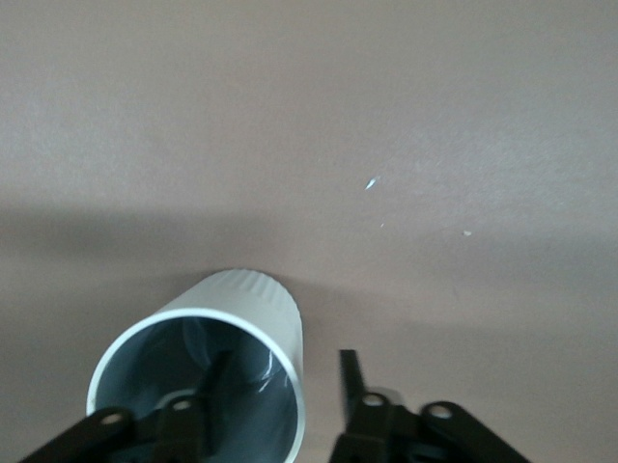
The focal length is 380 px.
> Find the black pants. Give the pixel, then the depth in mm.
This photo doesn't show any black pants.
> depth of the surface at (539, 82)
approx. 214 millimetres
